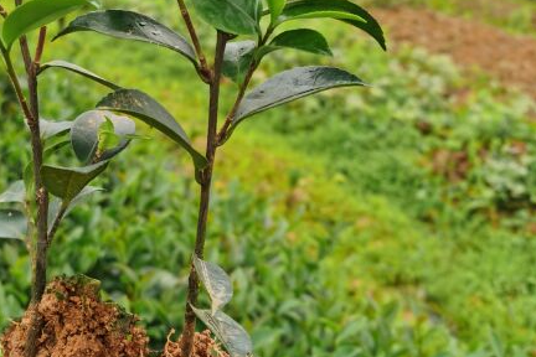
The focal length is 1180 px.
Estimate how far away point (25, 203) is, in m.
0.521
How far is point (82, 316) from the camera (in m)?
0.497
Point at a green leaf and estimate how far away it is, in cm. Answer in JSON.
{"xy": [130, 30], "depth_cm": 47.5}
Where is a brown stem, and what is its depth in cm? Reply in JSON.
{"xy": [202, 213], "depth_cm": 48.5}
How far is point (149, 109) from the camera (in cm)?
46.2
